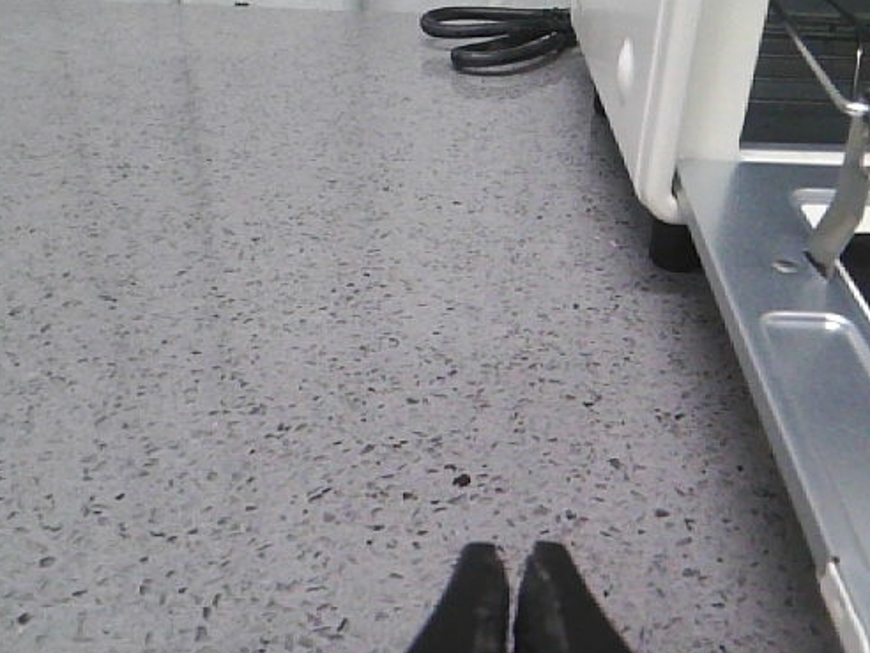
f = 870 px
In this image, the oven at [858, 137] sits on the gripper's right.
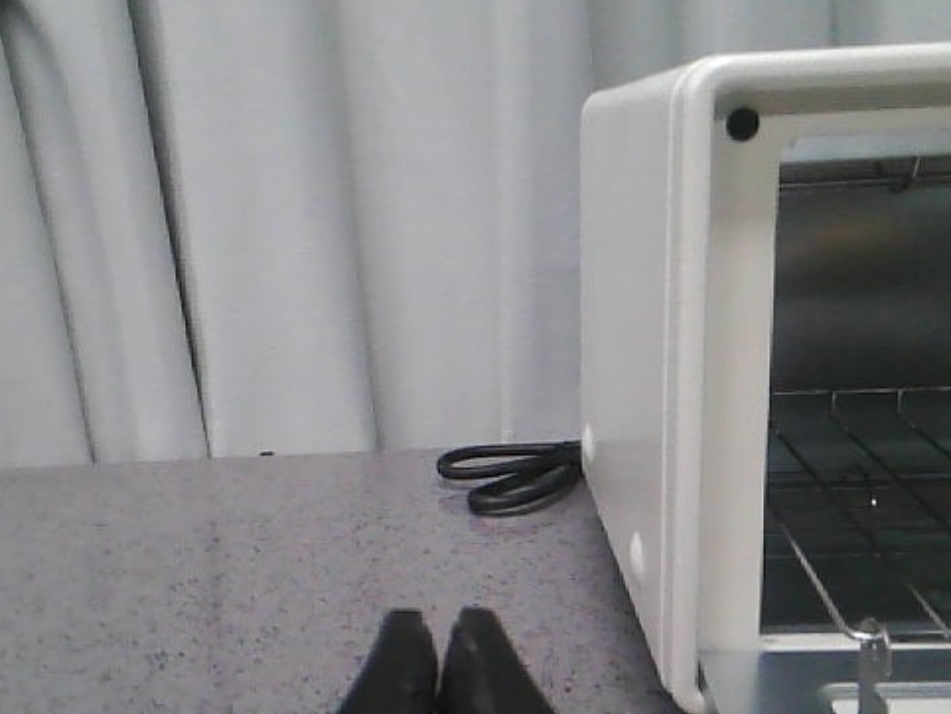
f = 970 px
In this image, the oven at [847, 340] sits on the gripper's right.
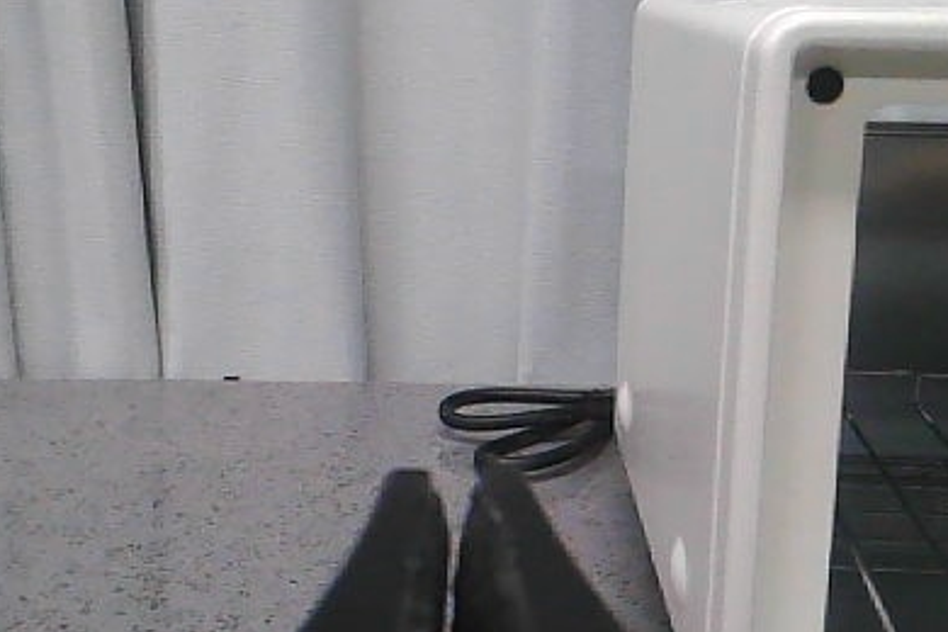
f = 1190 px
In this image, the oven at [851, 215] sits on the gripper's right.
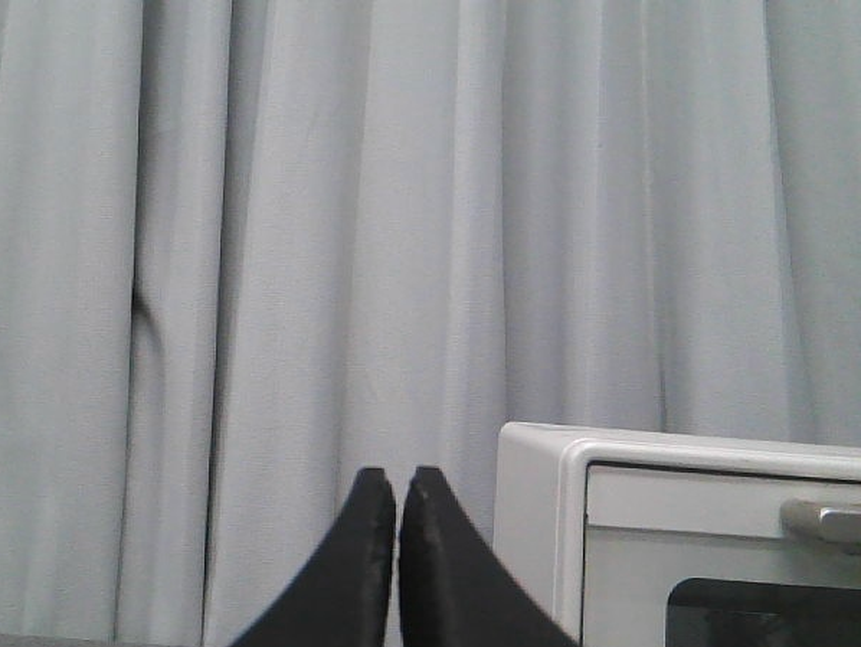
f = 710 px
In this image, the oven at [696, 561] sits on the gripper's right.
